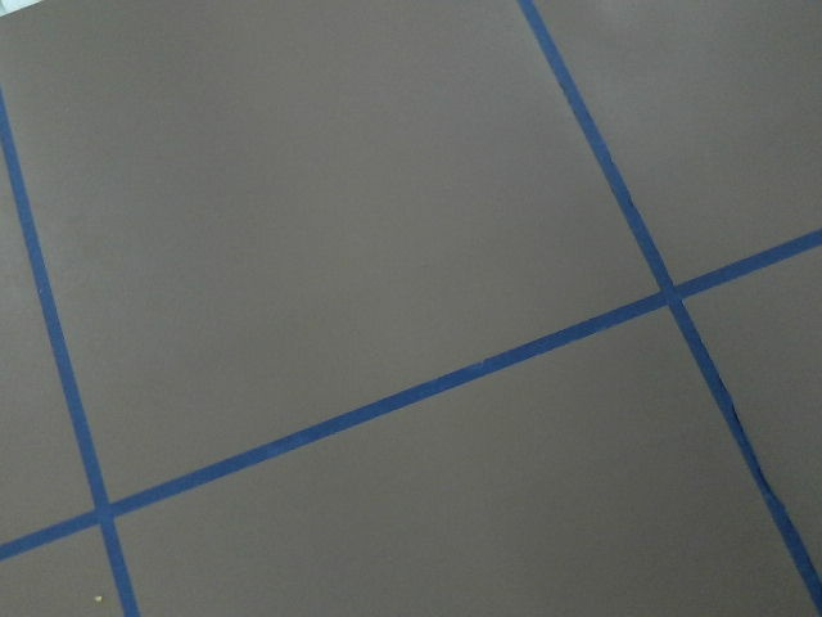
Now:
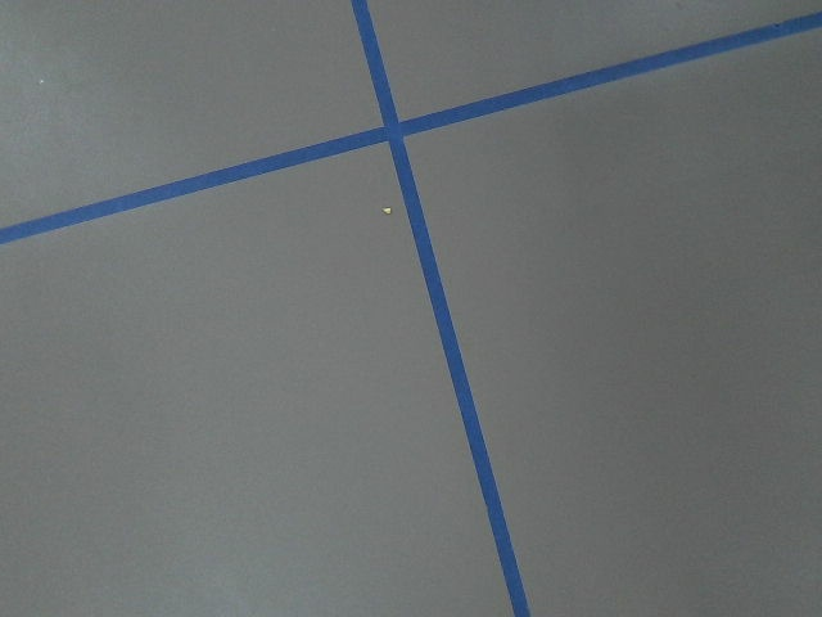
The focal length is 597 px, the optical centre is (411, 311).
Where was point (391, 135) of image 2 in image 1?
[101, 518]
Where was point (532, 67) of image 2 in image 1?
[235, 435]
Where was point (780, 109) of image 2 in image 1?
[487, 452]
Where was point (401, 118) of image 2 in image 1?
[112, 499]
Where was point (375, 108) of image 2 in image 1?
[85, 492]
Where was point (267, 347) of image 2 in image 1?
out of view
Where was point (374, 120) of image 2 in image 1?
[82, 505]
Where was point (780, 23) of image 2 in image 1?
[477, 362]
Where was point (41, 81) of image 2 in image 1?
out of view
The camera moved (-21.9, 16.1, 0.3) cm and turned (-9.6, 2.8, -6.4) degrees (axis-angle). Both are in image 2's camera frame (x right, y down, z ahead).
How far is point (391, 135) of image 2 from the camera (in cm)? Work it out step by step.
Same point in image 1: (101, 518)
Lens distortion: small
With the camera's turn undone = (101, 518) rotated by (9.6, -2.8, 6.4) degrees = (60, 379)
Disparity in x = 60 − 391 = -331 px
Pixels from centre = 60 − 411 = -351 px
Depth = (focal length × move right − pixels from centre × move ahead) ÷ disparity = (597 × (-21.9) − (-351) × 0.3) ÷ (-331) = (-13074.3 − (-105.3)) ÷ (-331) = -12969 ÷ (-331) = 39.2 cm
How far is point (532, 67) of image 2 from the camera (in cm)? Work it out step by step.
Same point in image 1: (235, 435)
Lens distortion: small
With the camera's turn undone = (235, 435) rotated by (9.6, -2.8, 6.4) degrees = (199, 313)
Disparity in x = 199 − 532 = -333 px
Pixels from centre = 199 − 411 = -212 px
Depth = (focal length × move right − pixels from centre × move ahead) ÷ disparity = (597 × (-21.9) − (-212) × 0.3) ÷ (-333) = (-13074.3 − (-63.6)) ÷ (-333) = -13010.7 ÷ (-333) = 39.1 cm
